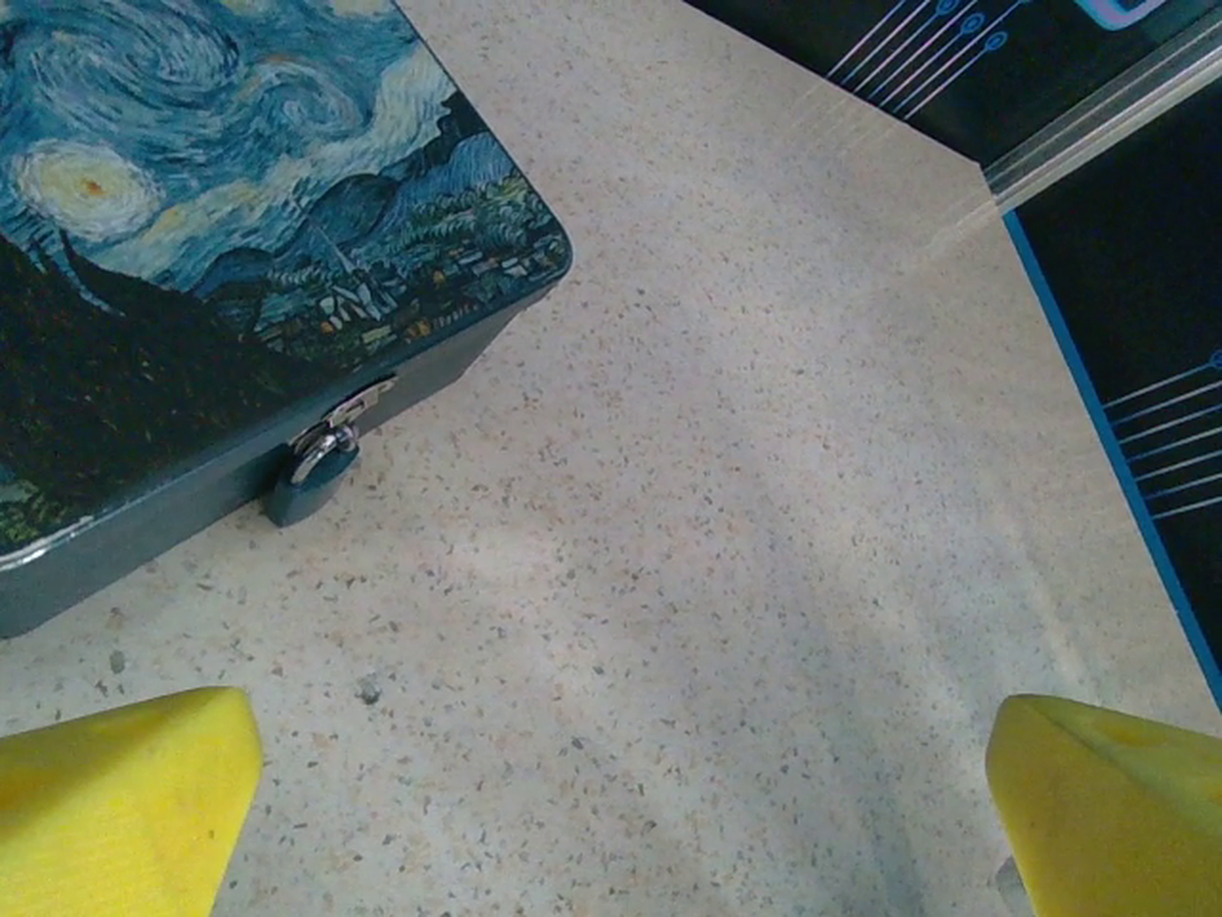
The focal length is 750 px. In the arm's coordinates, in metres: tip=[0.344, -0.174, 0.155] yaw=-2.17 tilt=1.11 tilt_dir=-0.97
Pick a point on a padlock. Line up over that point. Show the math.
Padlock: at (308, 482)
Where the gripper would land: (302, 803)
Gap right in the picture: about -0.022 m
Gap up in the picture: about 0.077 m
Picture right, in the arm's axes = (cos(yaw), sin(yaw)) = (cos(-2.17), sin(-2.17)) = (-0.564, -0.826)
Picture up, in the arm's axes = (-sin(yaw), cos(yaw)) = (0.826, -0.564)
Move = gap right * picture right + gap up * picture up = -0.022 * (-0.564, -0.826) + 0.077 * (0.826, -0.564) = (0.076, -0.025) m
Target = tip + move = (0.344, -0.174) + (0.076, -0.025) = (0.420, -0.199) m
Length of the move = sqrt(0.076^2 + (-0.025)^2) = 0.080 m
Already lined up (within 0.02 m)? 0.080 >= 0.02, so no
